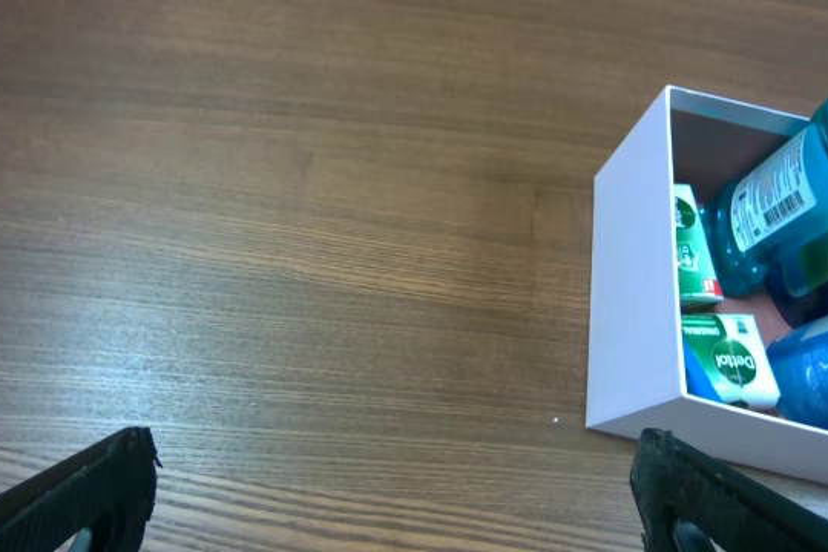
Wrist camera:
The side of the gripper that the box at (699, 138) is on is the right.
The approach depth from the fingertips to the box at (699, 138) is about 25.5 centimeters.
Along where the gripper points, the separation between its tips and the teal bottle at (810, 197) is 18.5 centimeters.
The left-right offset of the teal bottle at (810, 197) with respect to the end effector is 22.2 centimeters right.
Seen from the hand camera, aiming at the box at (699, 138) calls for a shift up.
